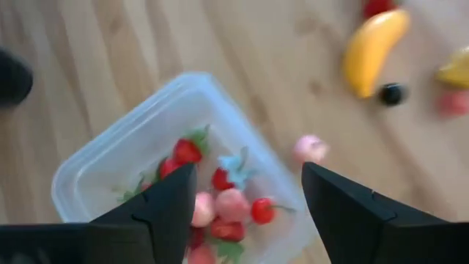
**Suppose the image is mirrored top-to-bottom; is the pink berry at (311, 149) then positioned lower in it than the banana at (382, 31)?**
no

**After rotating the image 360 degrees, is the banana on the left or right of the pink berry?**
right

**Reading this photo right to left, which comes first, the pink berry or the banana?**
the banana

